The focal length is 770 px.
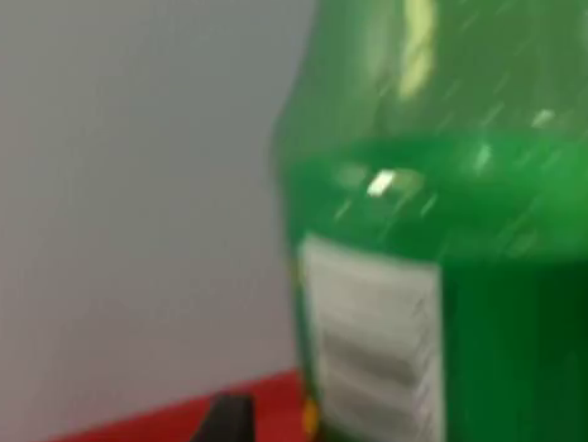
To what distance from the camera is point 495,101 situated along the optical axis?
31.1cm

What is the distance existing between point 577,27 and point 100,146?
192 millimetres

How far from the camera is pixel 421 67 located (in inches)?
11.67

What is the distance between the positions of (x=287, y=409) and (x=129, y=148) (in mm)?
126

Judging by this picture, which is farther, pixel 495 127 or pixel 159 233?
pixel 495 127

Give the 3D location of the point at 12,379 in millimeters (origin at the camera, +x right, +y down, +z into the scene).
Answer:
(-100, 56, 273)

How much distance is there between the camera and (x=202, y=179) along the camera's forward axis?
273mm

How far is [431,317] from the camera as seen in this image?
0.104m

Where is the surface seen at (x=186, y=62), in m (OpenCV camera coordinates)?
(-0.035, -0.052, 0.254)

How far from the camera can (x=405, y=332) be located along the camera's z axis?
0.107 metres

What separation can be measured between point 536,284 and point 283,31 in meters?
0.183

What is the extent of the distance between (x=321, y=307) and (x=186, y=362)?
0.194 m

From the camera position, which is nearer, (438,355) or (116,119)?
(438,355)

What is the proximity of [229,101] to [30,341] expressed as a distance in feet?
0.356

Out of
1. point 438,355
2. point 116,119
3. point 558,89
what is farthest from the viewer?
point 558,89

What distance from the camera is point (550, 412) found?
107 mm

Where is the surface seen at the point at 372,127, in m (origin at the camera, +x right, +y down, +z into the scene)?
(0.030, -0.035, 0.294)

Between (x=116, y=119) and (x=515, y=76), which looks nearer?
(x=116, y=119)

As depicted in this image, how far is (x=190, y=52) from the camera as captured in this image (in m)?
0.254

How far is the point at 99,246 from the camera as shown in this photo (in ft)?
0.875

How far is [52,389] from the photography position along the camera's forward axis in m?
0.282

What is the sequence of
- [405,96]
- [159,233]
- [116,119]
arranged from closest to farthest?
[116,119] → [159,233] → [405,96]
